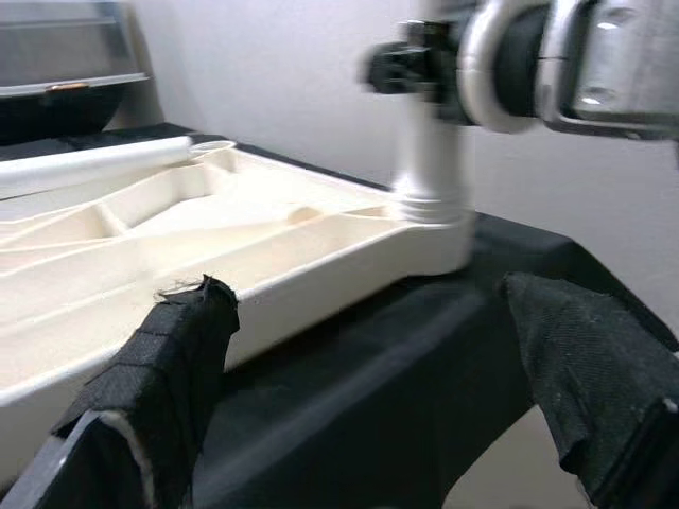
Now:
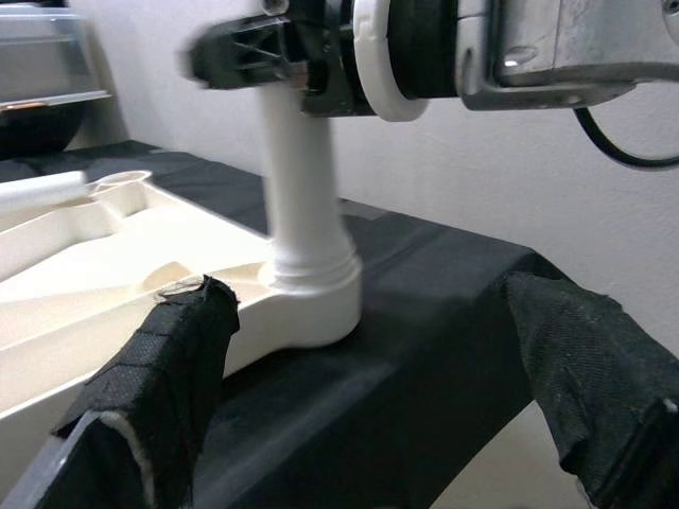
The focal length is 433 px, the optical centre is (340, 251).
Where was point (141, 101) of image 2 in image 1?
[178, 84]
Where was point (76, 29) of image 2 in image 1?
[118, 11]
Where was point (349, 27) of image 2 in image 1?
moved
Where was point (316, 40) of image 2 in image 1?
moved
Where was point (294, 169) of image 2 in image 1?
moved
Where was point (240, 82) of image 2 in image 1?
moved
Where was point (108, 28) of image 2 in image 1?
[149, 11]
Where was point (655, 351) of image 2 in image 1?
on the gripper
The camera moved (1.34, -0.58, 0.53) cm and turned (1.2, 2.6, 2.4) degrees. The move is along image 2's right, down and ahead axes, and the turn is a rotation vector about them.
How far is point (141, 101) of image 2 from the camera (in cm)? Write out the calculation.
In image 1: (178, 84)
Lens distortion: small
Corrected for the turn = (178, 84) rotated by (-1.2, -2.6, -2.4) degrees = (150, 99)
Parallax in x = 150 - 141 = 9 px, too small to triangulate
Depth ~ 82.8 cm
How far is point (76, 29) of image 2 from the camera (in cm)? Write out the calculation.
In image 1: (118, 11)
Lens distortion: small
Corrected for the turn = (118, 11) rotated by (-1.2, -2.6, -2.4) degrees = (85, 27)
Parallax in x = 85 - 76 = 9 px, too small to triangulate
Depth ~ 83.8 cm
